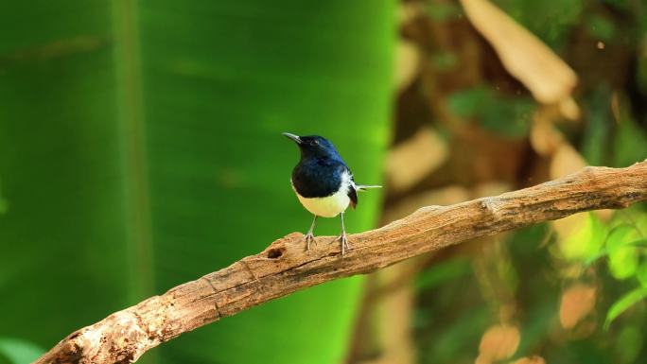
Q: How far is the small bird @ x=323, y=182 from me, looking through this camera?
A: About 135.8 centimetres from the camera.
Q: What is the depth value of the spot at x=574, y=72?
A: Roughly 190.6 centimetres from the viewpoint.
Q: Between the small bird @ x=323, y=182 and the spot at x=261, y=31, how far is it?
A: ~46.8 centimetres
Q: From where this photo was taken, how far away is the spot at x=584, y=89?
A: 194.2 centimetres.
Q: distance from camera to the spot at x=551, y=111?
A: The camera is 202.3 centimetres from the spot at x=551, y=111.
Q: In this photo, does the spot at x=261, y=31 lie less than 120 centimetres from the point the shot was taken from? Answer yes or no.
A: no
